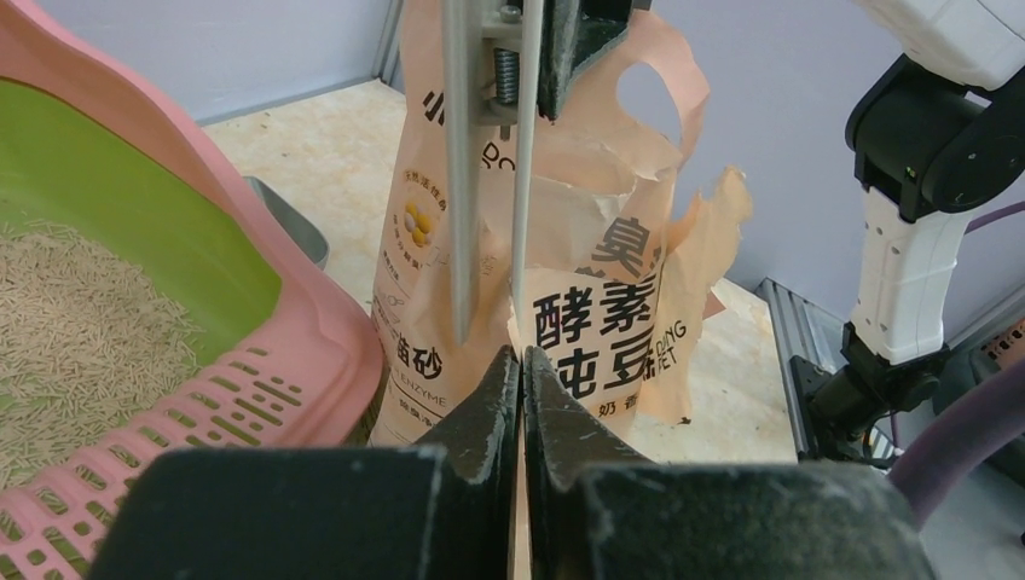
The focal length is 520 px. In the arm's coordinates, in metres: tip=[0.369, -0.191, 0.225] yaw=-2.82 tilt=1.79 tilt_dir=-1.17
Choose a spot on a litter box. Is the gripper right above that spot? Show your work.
Litter box: at (115, 169)
Where the gripper would land: below the picture
Offset right in the picture ≈ -0.249 m
Offset up in the picture ≈ 0.225 m
Picture right, in the arm's axes = (cos(yaw), sin(yaw)) = (cos(-2.82), sin(-2.82)) = (-0.949, -0.316)
Picture up, in the arm's axes = (-sin(yaw), cos(yaw)) = (0.316, -0.949)
Move = offset right × picture right + offset up × picture up = -0.249 × (-0.949, -0.316) + 0.225 × (0.316, -0.949) = (0.307, -0.135) m
Target = tip + move = (0.369, -0.191) + (0.307, -0.135) = (0.676, -0.326) m
Distance to move = √(0.307² + (-0.135)²) = 0.335 m
Lined up (within 0.02 m)? 0.335 ≥ 0.02, so no
